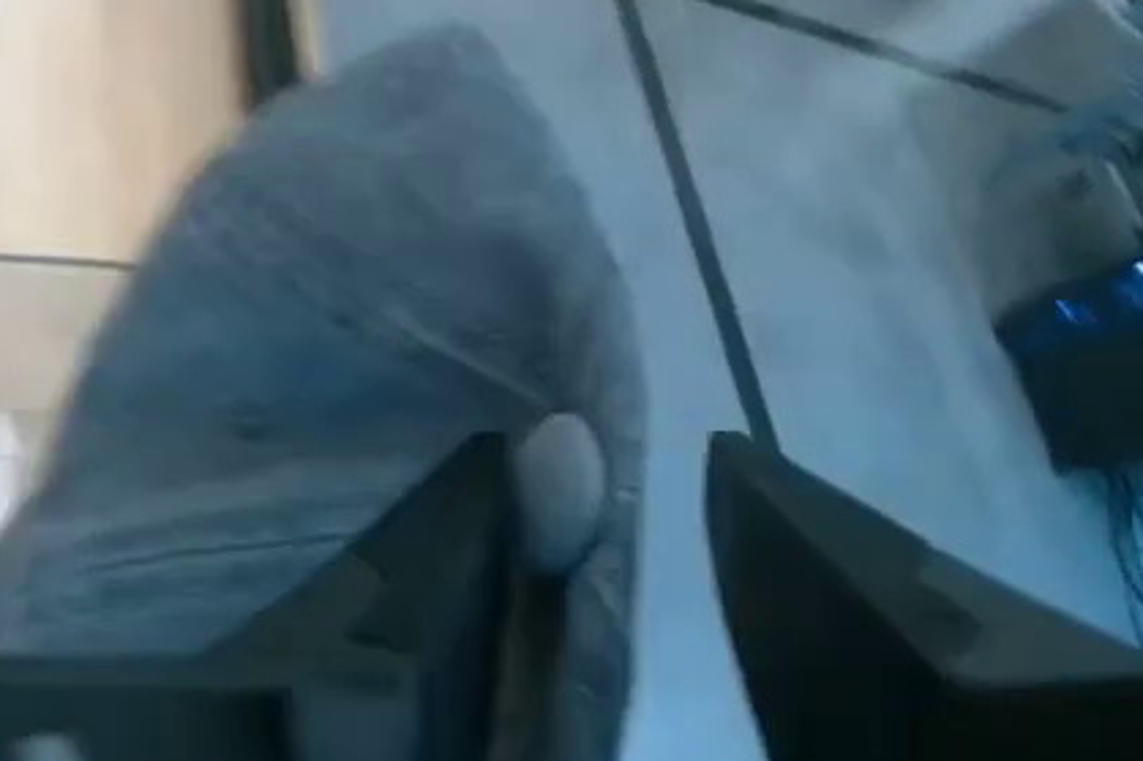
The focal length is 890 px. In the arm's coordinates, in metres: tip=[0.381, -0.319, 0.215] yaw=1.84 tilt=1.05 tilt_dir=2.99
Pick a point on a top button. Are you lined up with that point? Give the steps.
Top button: at (560, 478)
Spot straight below the gripper: (125, 707)
Error right in the picture ≈ -0.017 m (measured parallel to the ground, though from here the point appears right of the landing spot)
Error up in the picture ≈ -0.008 m (measured parallel to the ground, though from here the point appears above the landing spot)
Picture right, in the arm's axes = (cos(yaw), sin(yaw)) = (cos(1.84), sin(1.84)) = (-0.266, 0.964)
Picture up, in the arm's axes = (-sin(yaw), cos(yaw)) = (-0.964, -0.266)
Move = error right × picture right + error up × picture up = -0.017 × (-0.266, 0.964) + (-0.008) × (-0.964, -0.266) = (0.012, -0.014) m
Target = tip + move = (0.381, -0.319) + (0.012, -0.014) = (0.393, -0.333) m
Distance to move = √(0.012² + (-0.014)²) = 0.018 m
Lined up (within 0.02 m)? 0.018 < 0.02, so yes
